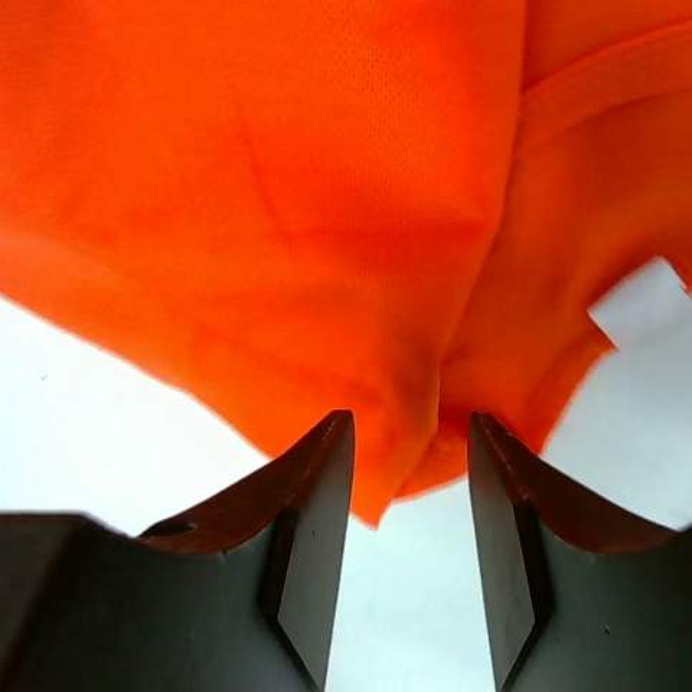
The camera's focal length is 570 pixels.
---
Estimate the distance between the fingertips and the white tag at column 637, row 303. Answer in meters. 0.075
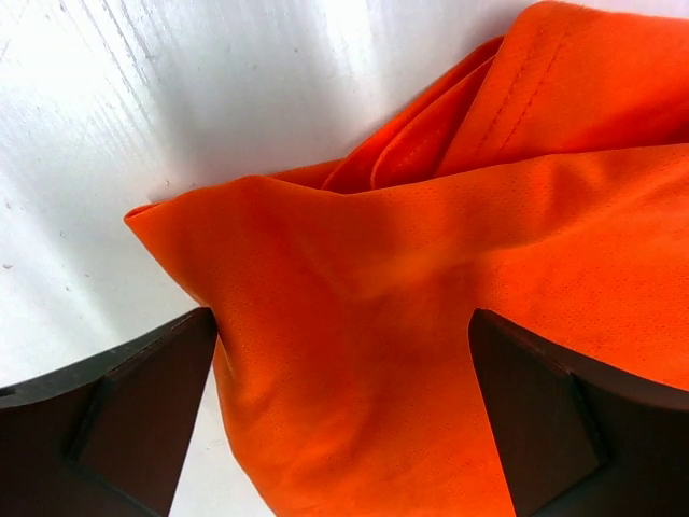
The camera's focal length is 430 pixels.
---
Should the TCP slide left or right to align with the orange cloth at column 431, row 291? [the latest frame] right
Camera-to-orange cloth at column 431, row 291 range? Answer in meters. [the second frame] 0.154
